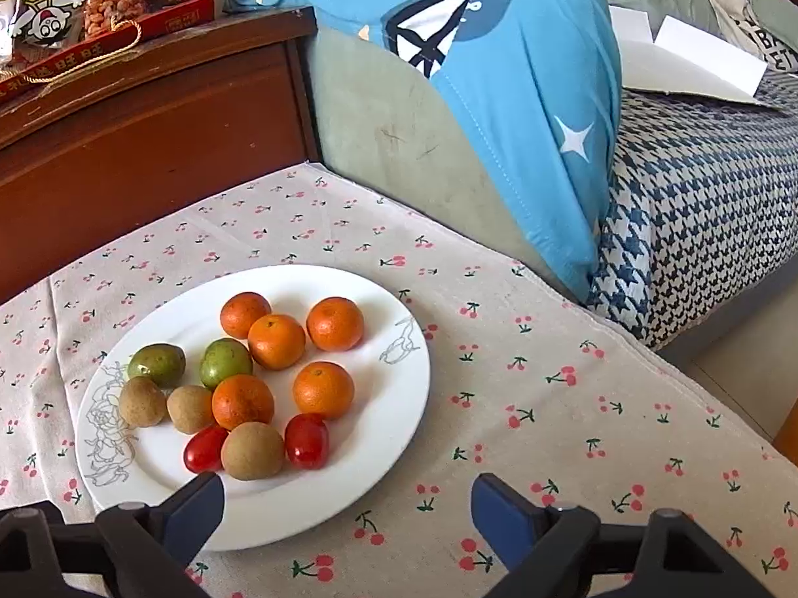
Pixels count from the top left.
> Which horizontal direction in the camera image points from the green fruit at (162,361) toward the orange at (322,388): left or right?
right
> If the orange at (322,388) stays put and the green fruit at (162,361) is nudged so they touch, which way is the green fruit at (162,361) nudged, left or right, as the camera sees it?
right
> Would rotating the camera to the left push the white plate at (126,464) further from the centre of view?
no
